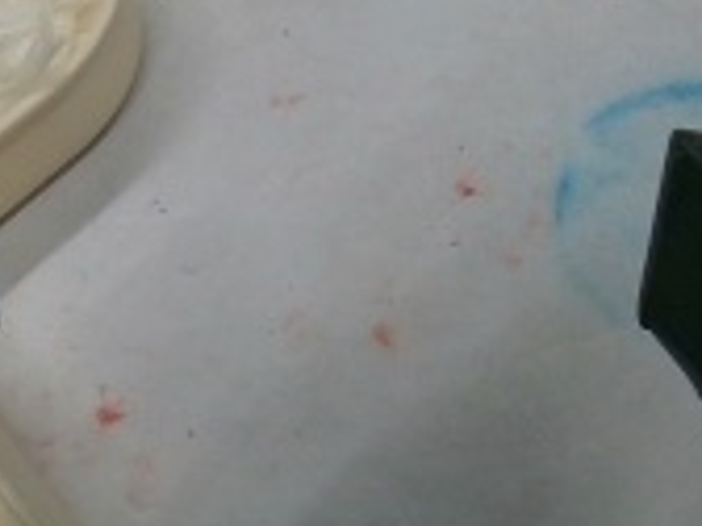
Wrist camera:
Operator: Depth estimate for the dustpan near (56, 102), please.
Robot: approx. 15.8 cm
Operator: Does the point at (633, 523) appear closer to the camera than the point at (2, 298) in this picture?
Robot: yes
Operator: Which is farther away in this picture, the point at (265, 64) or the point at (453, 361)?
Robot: the point at (265, 64)
